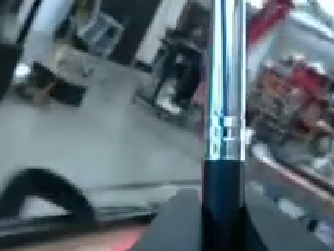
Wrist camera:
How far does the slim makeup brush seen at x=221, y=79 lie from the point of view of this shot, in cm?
9.7 centimeters

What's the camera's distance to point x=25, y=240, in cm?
46.7 centimeters

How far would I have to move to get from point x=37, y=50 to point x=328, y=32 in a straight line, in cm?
283.2 centimeters

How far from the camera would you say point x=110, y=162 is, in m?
3.642 meters

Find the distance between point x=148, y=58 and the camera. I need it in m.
5.509 meters

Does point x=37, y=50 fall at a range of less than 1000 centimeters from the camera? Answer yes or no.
yes

